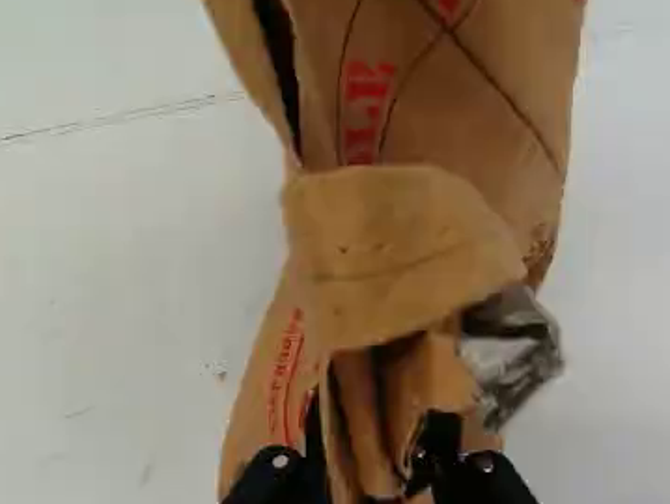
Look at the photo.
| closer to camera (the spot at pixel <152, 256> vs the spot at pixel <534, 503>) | spot at pixel <534, 503> |
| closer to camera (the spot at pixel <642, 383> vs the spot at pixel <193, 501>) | spot at pixel <642, 383> |
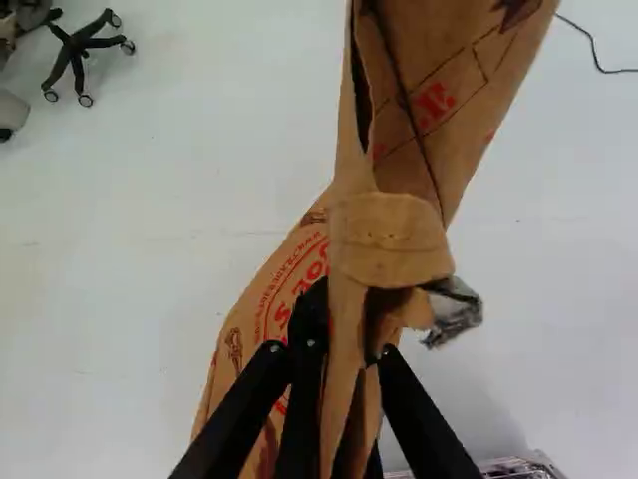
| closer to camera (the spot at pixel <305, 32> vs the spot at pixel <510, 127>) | spot at pixel <510, 127> |
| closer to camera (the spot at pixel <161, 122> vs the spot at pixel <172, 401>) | spot at pixel <172, 401> |
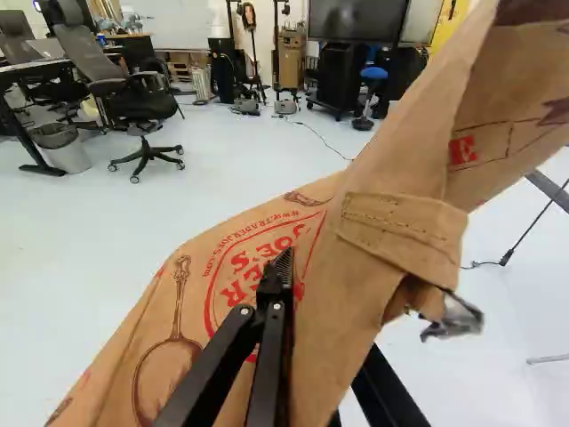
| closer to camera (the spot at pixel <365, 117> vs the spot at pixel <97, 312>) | spot at pixel <97, 312> |
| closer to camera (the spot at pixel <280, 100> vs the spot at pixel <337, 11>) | spot at pixel <337, 11> |
